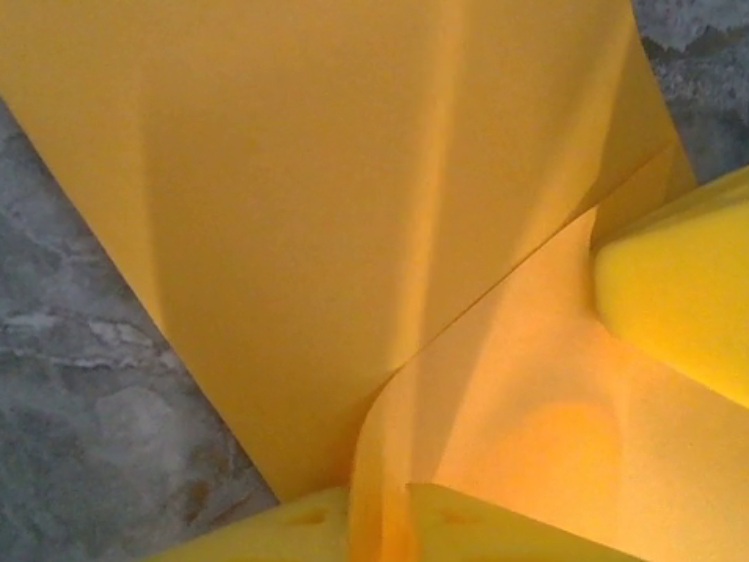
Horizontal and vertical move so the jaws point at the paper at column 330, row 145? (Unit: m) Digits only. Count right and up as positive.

(-0.007, +0.052)

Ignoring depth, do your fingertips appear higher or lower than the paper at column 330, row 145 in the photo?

lower

